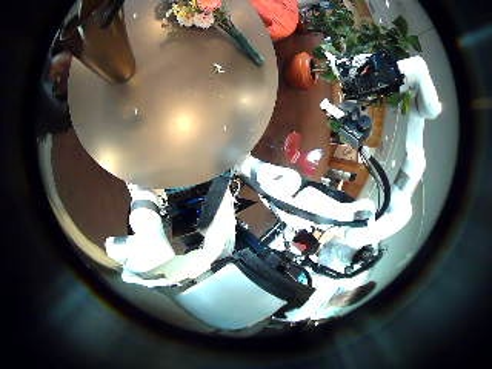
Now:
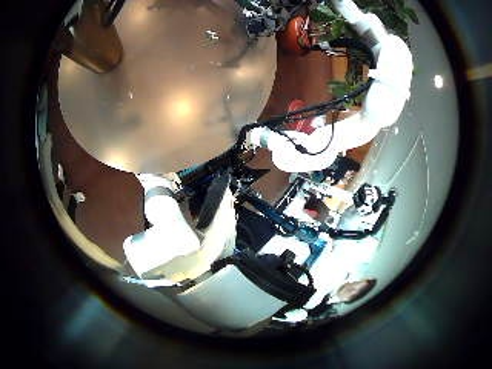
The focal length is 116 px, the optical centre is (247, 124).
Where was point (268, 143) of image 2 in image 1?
[257, 176]
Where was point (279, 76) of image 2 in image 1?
[279, 107]
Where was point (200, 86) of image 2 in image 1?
[201, 114]
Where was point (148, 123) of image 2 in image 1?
[147, 139]
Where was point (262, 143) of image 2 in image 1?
[252, 174]
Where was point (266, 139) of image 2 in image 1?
[257, 171]
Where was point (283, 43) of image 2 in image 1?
[287, 77]
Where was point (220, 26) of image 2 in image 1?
[228, 60]
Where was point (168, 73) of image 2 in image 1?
[173, 96]
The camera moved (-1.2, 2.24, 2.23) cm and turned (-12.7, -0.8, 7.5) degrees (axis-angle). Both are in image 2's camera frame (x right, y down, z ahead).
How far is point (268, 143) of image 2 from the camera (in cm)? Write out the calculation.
Same point in image 1: (257, 176)
Lens distortion: small
Corrected for the turn = (257, 176) rotated by (12.7, 0.8, -7.5) degrees = (263, 146)
Parallax in x = 263 - 268 = -5 px, too small to triangulate
Estimated depth ≈ 45.7 cm
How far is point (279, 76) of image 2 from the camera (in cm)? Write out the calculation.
Same point in image 1: (279, 107)
Lens distortion: small
Corrected for the turn = (279, 107) rotated by (12.7, 0.8, -7.5) degrees = (278, 75)
Parallax in x = 278 - 279 = -1 px, too small to triangulate
Estimated depth ≈ 177.0 cm
